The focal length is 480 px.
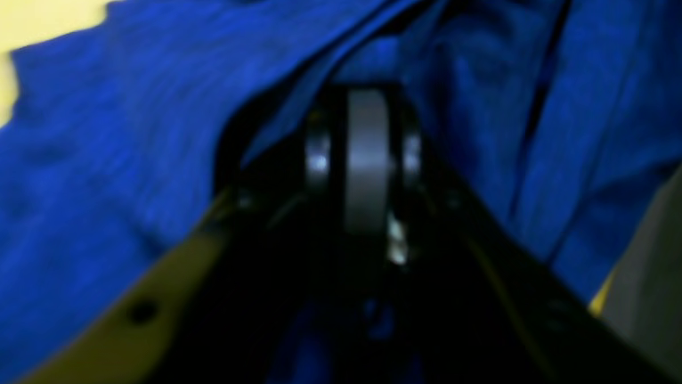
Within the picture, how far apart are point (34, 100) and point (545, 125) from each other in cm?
13.8

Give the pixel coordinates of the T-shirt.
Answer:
(158,99)

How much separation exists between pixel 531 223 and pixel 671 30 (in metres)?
0.096

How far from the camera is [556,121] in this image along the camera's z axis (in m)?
0.142

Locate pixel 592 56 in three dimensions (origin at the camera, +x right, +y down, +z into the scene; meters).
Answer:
(0.081, -0.044, 0.149)

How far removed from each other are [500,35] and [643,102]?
0.062 metres

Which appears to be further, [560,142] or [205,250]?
[560,142]

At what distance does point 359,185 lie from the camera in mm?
93

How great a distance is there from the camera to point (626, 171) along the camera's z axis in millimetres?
151

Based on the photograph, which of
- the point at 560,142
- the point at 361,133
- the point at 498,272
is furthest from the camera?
the point at 560,142

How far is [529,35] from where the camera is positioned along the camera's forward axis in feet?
0.445

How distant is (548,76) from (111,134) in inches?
4.95

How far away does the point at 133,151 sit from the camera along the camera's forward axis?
0.372ft

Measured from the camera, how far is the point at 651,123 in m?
0.155

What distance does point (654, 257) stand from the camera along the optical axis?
1.139 metres

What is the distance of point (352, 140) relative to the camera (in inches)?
3.66

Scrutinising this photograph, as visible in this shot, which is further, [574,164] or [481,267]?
[574,164]

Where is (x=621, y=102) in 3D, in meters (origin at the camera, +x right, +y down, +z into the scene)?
(0.092, -0.029, 0.151)
